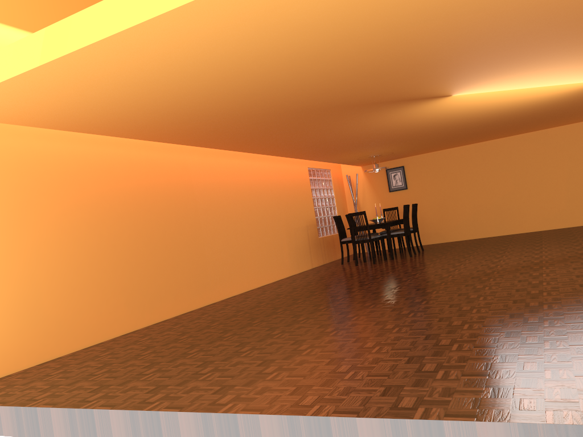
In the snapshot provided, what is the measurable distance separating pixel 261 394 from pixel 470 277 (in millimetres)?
3054

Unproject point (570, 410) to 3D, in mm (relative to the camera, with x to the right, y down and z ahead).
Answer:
(909, 625, 1643)

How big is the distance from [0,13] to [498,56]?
3.80 m

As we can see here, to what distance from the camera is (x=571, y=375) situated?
1.94 m

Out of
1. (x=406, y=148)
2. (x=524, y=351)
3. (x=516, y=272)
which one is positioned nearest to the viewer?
(x=524, y=351)

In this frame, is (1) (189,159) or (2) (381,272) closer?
(1) (189,159)

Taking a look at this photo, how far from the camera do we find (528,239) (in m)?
7.52

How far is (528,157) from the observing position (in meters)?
8.76

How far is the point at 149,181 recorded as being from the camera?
5183mm

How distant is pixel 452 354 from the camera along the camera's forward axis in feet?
8.04

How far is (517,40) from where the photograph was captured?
3.31 meters

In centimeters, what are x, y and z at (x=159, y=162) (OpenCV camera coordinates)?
(-140, -60, 536)

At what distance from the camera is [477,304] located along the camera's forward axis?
3.52m

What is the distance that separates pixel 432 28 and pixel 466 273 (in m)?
2.89

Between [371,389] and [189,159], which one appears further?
[189,159]

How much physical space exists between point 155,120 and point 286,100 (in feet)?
3.41

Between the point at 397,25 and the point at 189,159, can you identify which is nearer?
the point at 397,25

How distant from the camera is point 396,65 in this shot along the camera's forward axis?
3.45 metres

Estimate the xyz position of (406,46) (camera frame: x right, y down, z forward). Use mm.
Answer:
(701, -1052, 3085)

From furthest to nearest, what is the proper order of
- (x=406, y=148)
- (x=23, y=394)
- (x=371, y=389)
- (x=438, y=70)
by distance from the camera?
(x=406, y=148), (x=438, y=70), (x=23, y=394), (x=371, y=389)

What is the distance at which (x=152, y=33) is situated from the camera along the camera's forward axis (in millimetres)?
2338

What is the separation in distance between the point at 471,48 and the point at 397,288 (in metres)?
2.30

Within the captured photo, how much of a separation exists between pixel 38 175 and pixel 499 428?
3761mm
